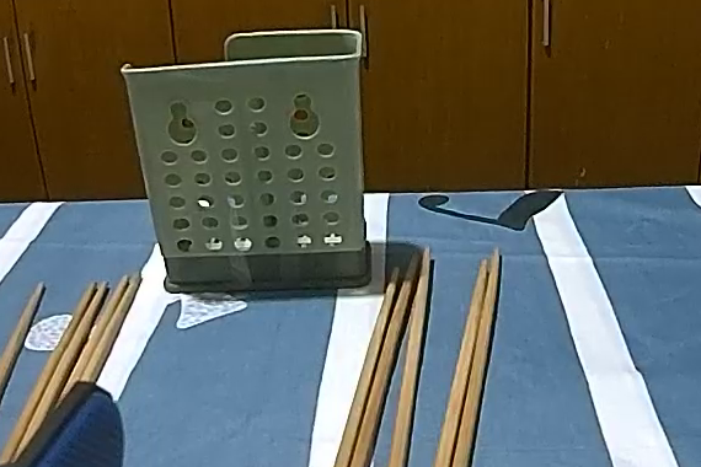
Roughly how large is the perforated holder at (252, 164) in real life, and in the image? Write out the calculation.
True size ≈ 15.5 cm
Opposite edges: (241, 33), (252, 287)
Size in the image = √((252 - 241)² + (287 - 33)²) = 254 px
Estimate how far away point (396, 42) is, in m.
1.558
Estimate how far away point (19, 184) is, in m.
1.636
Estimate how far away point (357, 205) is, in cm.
43.5
